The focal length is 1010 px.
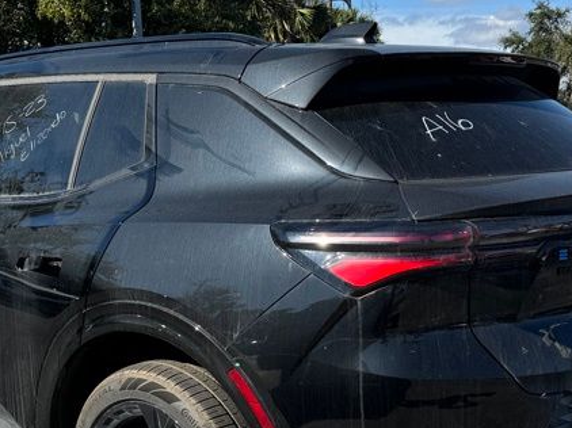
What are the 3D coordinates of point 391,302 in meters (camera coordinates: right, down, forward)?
(0.26, 0.22, 2.46)

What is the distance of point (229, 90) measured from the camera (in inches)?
122

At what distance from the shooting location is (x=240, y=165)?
293cm

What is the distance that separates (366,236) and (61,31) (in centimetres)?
2306

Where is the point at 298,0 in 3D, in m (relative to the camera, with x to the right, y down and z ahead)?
(0.38, -6.22, 30.40)

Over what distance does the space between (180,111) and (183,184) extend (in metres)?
0.29

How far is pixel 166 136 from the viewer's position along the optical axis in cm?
319

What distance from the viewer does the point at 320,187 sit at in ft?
8.89

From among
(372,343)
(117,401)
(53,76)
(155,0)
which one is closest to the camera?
(372,343)

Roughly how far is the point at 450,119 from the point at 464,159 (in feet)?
0.67

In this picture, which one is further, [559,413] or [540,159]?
[540,159]

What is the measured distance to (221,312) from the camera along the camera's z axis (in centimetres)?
271

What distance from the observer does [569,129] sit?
3.45 m

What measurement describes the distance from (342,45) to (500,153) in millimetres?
592

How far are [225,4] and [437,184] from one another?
2327 cm

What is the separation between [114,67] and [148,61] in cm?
15

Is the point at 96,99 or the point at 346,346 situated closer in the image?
the point at 346,346

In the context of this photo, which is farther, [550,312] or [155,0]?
[155,0]

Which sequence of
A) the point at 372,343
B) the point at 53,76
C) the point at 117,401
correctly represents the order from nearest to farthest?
the point at 372,343 < the point at 117,401 < the point at 53,76

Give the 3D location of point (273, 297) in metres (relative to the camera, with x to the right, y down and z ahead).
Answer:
(-0.03, 0.22, 2.61)

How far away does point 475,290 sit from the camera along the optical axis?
250 cm

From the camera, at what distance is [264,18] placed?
2759cm

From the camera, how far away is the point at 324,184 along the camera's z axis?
2713 mm
